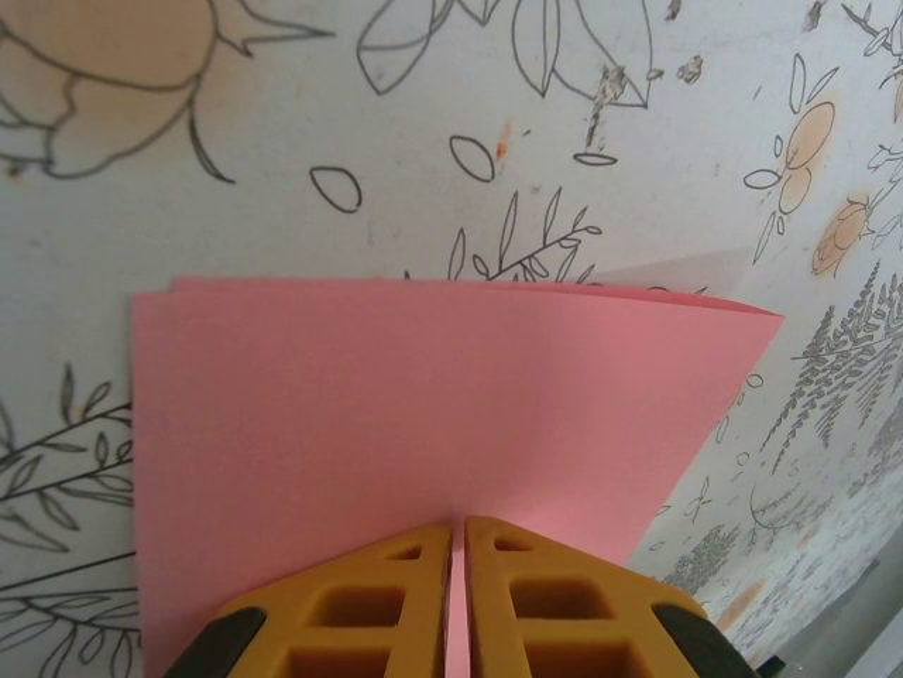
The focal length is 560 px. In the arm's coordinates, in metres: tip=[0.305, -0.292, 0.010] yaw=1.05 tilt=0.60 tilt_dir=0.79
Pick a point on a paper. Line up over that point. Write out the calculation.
Paper: at (423, 410)
Where the gripper would land: (452, 540)
Gap right in the image ≈ -0.006 m
Gap up in the image ≈ 0.035 m
Image right, in the arm's axes = (cos(yaw), sin(yaw)) = (cos(1.05), sin(1.05)) = (0.498, 0.867)
Image up, in the arm's axes = (-sin(yaw), cos(yaw)) = (-0.867, 0.498)
Move = gap right × image right + gap up × image up = -0.006 × (0.498, 0.867) + 0.035 × (-0.867, 0.498) = (-0.033, 0.012) m
New position = tip + move = (0.305, -0.292) + (-0.033, 0.012) = (0.272, -0.280) m
Distance to move = √((-0.033)² + 0.012²) = 0.035 m
Lined up before the move (within 0.02 m)? 0.035 ≥ 0.02, so no
